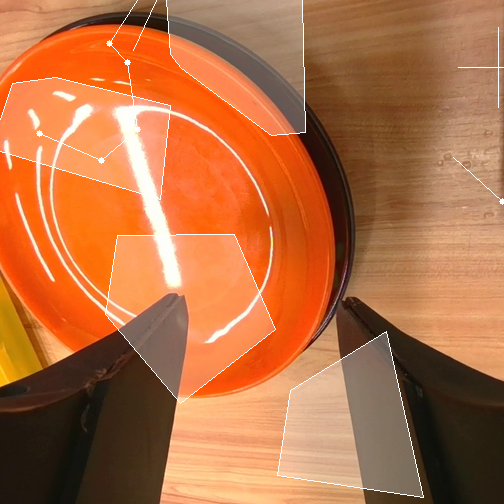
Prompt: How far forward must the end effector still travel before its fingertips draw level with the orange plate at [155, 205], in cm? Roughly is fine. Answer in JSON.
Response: {"estimate_cm": 5}

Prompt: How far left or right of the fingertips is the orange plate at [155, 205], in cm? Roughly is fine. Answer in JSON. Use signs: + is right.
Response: {"right_cm": -4}

